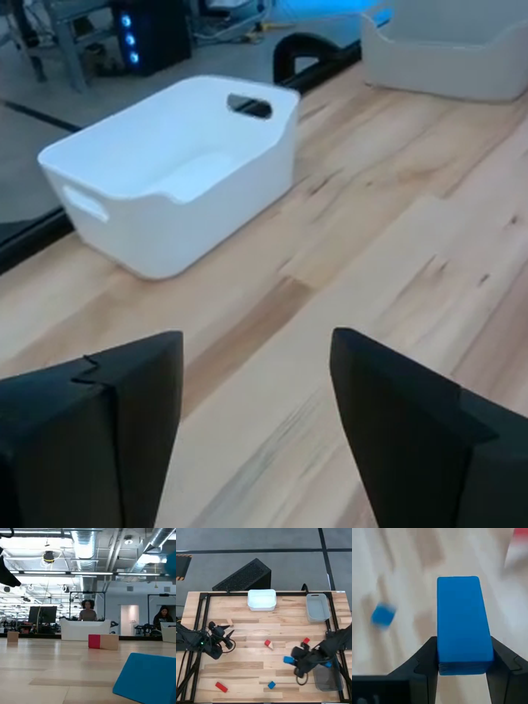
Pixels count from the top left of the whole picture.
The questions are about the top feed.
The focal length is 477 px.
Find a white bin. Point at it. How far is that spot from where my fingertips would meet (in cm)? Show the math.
Where the fingertips would meet: at (255, 352), depth: about 11.0 cm
White bin: at (176, 167), depth: about 49.9 cm
Forward = object depth - fingertip depth = 49.9 - 11.0 = 38.9 cm
Right of the fingertips: about -4.7 cm
Down from the fingertips: about -12.5 cm
Distance = sqrt(forward^2 + right^2 + down^2) = sqrt(38.9^2 + (-4.7)^2 + (-12.5)^2) = 41.1 cm
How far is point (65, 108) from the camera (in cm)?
322.1
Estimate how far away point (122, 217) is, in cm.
33.7
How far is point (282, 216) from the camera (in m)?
0.41
